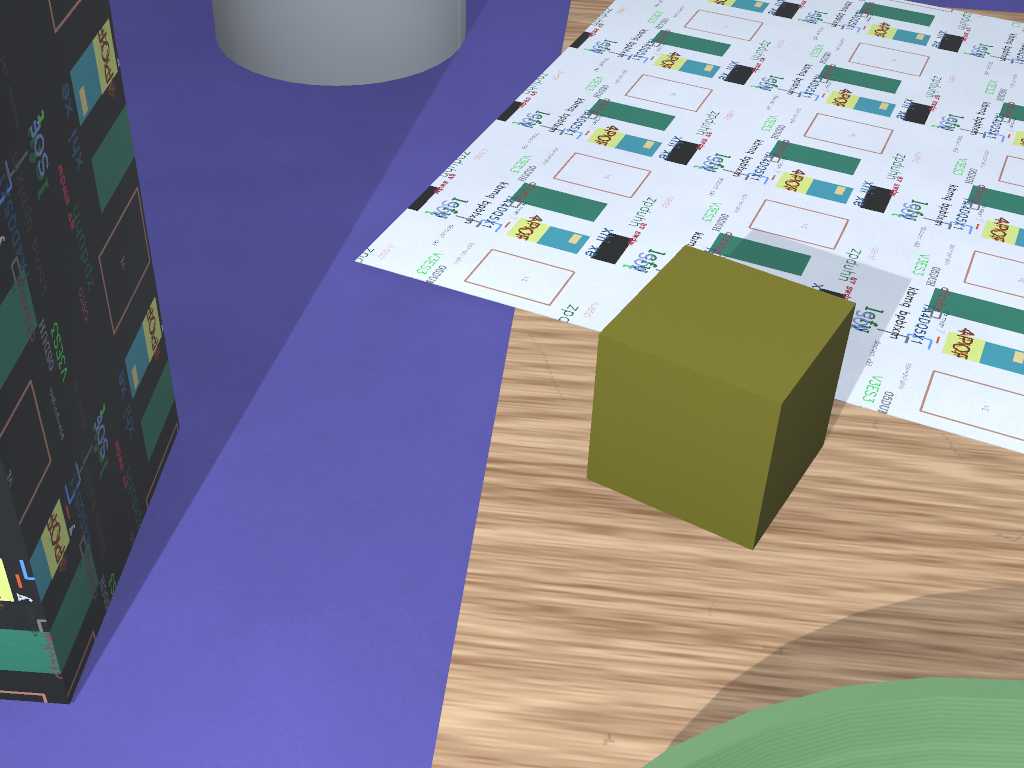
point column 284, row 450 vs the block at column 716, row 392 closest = block at column 716, row 392
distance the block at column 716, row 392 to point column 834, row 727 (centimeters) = 7.2
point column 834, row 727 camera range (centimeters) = 16.7
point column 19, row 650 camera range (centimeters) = 20.4
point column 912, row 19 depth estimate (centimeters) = 42.3
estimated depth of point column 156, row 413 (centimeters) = 24.7
